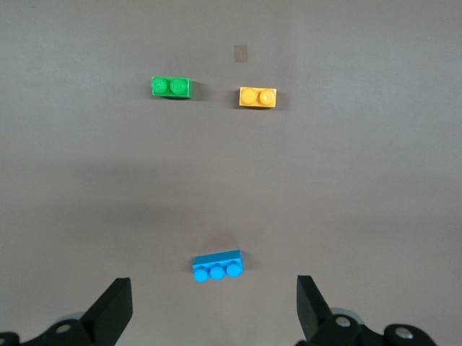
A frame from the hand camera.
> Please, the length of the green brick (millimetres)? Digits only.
66
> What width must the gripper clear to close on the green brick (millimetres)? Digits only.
33
